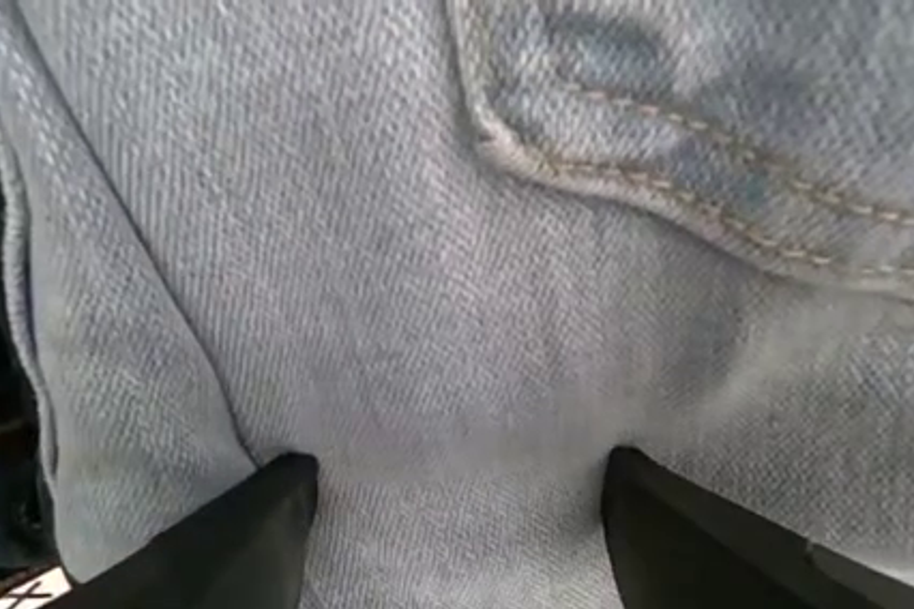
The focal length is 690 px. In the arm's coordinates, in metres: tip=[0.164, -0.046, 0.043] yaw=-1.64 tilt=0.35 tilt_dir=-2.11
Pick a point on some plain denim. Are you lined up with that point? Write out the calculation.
Plain denim: pixel (449, 387)
Going straight down, the gripper lands at: (451, 502)
Error right in the image ≈ -0.003 m
Error up in the image ≈ 0.022 m
Image right, in the arm's axes = (cos(yaw), sin(yaw)) = (cos(-1.64), sin(-1.64)) = (-0.069, -0.998)
Image up, in the arm's axes = (-sin(yaw), cos(yaw)) = (0.998, -0.069)
Move = error right × image right + error up × image up = -0.003 × (-0.069, -0.998) + 0.022 × (0.998, -0.069) = (0.022, 0.001) m
Target = tip + move = (0.164, -0.046) + (0.022, 0.001) = (0.186, -0.045) m
Distance to move = √(0.022² + 0.001²) = 0.022 m
Lined up (within 0.02 m)? 0.022 ≥ 0.02, so no
